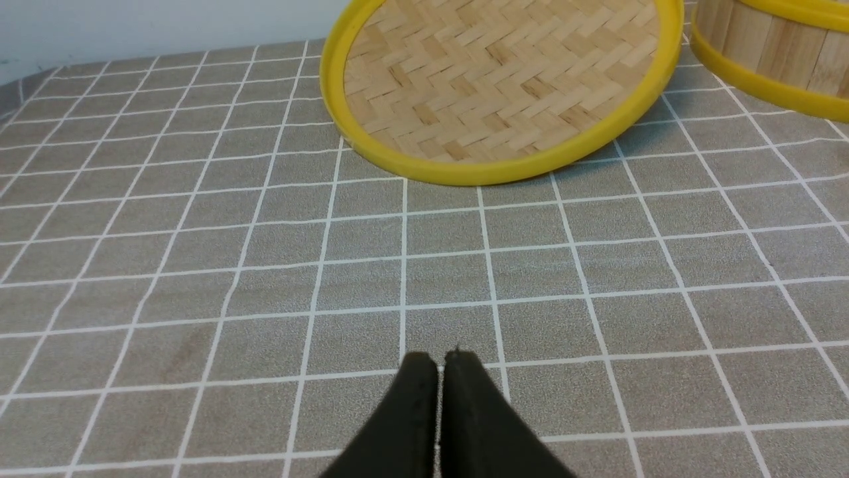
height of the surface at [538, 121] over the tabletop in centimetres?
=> 1.7 cm
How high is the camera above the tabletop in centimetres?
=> 23.6 cm
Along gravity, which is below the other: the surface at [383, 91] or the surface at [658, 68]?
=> the surface at [383, 91]
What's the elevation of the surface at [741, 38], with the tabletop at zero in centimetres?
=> 3.5 cm
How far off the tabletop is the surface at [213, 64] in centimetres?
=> 0.0 cm
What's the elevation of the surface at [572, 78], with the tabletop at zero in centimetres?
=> 2.8 cm
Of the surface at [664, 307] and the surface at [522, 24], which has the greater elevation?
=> the surface at [522, 24]
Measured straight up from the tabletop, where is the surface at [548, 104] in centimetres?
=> 2.0 cm
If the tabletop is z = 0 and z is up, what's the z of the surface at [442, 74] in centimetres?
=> 2.0 cm
